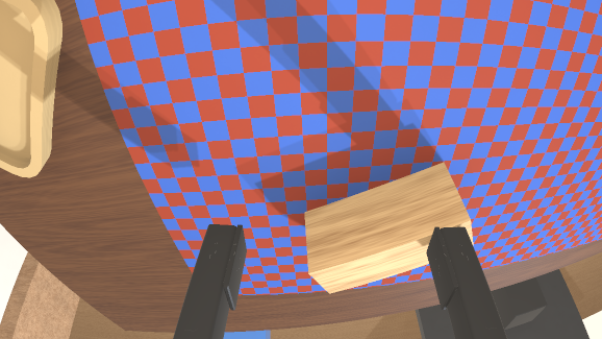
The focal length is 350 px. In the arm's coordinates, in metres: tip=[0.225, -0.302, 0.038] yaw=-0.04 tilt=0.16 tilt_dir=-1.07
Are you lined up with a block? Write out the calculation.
Block: pixel (381, 228)
Where the gripper would land: (330, 181)
Error right in the image ≈ 0.020 m
Error up in the image ≈ -0.006 m
Image right, in the arm's axes = (cos(yaw), sin(yaw)) = (cos(-0.04), sin(-0.04)) = (0.999, -0.040)
Image up, in the arm's axes = (-sin(yaw), cos(yaw)) = (0.040, 0.999)
Move = error right × image right + error up × image up = 0.020 × (0.999, -0.040) + (-0.006) × (0.040, 0.999) = (0.020, -0.007) m
New position = tip + move = (0.225, -0.302) + (0.020, -0.007) = (0.245, -0.309) m
Distance to move = √(0.020² + (-0.007)²) = 0.021 m
Lined up (within 0.02 m)? 0.021 ≥ 0.02, so no
